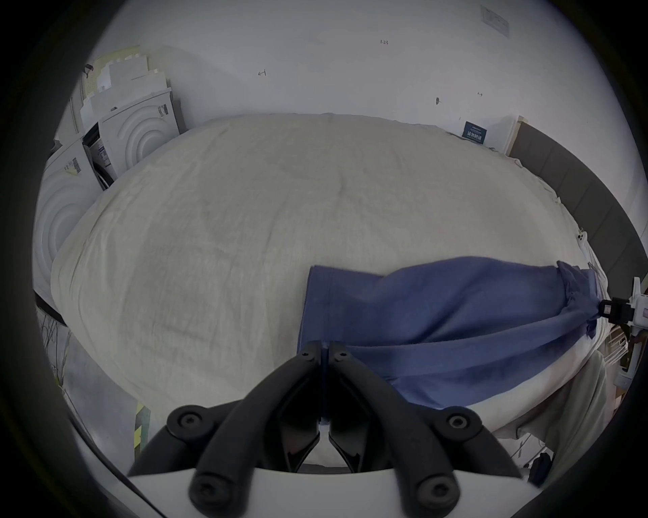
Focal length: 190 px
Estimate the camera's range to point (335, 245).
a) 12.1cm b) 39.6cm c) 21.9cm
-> c
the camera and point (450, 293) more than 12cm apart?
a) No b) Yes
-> b
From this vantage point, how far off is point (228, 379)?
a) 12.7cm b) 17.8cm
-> a
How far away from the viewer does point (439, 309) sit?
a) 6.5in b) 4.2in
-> a
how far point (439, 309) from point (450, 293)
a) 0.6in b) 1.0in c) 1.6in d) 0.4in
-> b
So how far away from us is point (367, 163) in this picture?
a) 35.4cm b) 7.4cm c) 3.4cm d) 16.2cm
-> a
